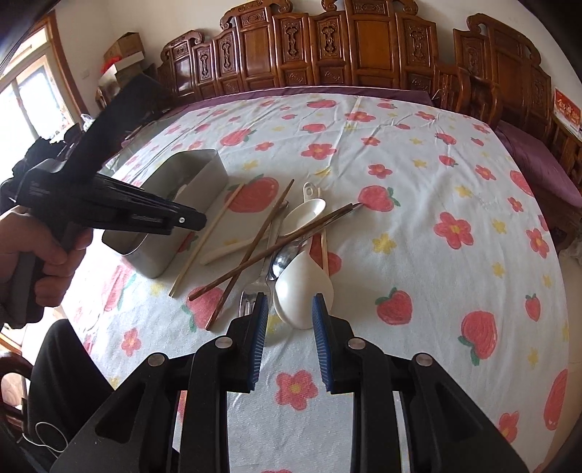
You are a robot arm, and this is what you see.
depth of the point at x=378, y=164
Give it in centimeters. 30.5 centimeters
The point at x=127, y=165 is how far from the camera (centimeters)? 55.1 centimeters
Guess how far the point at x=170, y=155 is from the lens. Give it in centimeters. 48.0 centimeters
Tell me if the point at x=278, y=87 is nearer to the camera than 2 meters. Yes
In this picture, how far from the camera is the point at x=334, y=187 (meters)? 0.287 meters
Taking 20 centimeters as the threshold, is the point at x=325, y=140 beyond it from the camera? Yes
